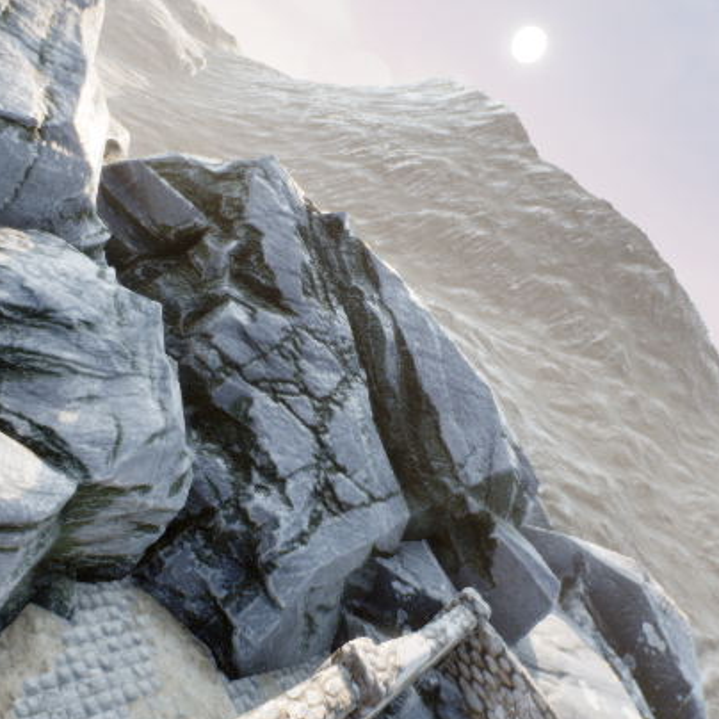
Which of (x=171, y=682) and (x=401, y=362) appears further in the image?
(x=401, y=362)

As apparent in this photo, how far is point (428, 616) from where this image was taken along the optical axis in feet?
45.7

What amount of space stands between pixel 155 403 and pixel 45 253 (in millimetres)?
3325

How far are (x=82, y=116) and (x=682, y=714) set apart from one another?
2331 centimetres

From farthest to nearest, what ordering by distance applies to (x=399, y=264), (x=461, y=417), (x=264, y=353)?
(x=399, y=264) > (x=461, y=417) > (x=264, y=353)

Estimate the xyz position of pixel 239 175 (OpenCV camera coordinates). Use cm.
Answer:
(-354, -544, 1615)

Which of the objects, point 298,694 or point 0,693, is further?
point 0,693

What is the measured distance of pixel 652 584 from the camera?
2135 centimetres

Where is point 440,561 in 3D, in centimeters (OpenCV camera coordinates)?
(202, 504, 1504)

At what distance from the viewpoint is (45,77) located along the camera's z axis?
10659 millimetres

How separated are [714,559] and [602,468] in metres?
12.2

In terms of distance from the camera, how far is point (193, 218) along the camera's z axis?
47.8 feet

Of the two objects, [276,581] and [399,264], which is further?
[399,264]

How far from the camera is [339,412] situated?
518 inches

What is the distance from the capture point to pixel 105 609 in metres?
9.31

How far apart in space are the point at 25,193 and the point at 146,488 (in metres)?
5.73

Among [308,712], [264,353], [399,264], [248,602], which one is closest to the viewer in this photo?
[308,712]

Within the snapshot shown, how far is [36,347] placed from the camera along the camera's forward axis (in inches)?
315

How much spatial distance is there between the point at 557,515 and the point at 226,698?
31344 millimetres

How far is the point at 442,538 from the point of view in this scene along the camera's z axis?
49.5 feet

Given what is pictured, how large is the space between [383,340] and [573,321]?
7154 centimetres

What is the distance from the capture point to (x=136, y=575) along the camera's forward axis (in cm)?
1030

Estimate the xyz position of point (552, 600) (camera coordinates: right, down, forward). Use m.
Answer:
(4.80, 5.96, 15.07)
